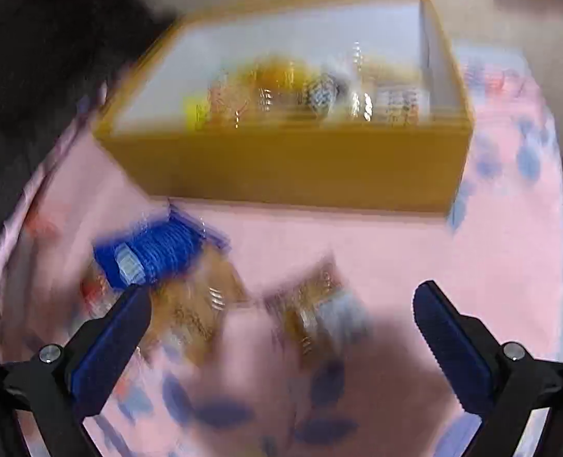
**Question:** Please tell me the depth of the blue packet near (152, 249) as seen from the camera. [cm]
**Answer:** about 27.1 centimetres

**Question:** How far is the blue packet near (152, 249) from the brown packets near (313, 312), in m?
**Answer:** about 0.151 metres

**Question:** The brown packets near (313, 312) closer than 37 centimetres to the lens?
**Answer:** yep

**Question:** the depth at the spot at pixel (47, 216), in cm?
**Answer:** about 39.9 centimetres

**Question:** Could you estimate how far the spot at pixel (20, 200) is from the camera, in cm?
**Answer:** about 38.0 centimetres

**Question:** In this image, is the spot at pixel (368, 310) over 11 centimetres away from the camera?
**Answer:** yep

